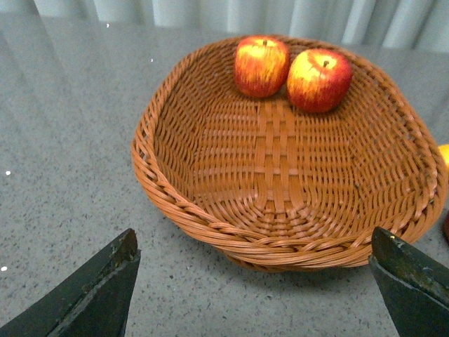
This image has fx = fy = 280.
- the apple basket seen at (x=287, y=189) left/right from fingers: Right 4.8 centimetres
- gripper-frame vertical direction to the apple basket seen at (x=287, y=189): Down
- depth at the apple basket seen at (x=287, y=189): 24.9 centimetres
